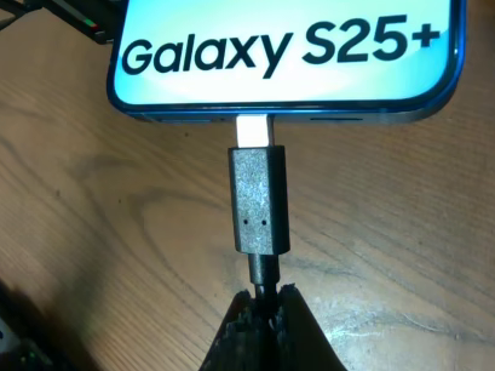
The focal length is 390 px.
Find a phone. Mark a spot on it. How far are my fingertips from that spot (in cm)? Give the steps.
Where the fingertips would meet: pixel (255, 324), depth: about 9.5 cm
Phone: pixel (301, 41), depth: about 8.0 cm
Ahead = object depth - fingertip depth = 8.0 - 9.5 = -1.5 cm
Right of the fingertips: about 0.9 cm
Down from the fingertips: about -6.3 cm
Distance = sqrt(ahead^2 + right^2 + down^2) = sqrt((-1.5)^2 + 0.9^2 + (-6.3)^2) = 6.5 cm
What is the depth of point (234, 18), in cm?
8.5
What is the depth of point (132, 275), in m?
0.349
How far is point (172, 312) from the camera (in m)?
0.322
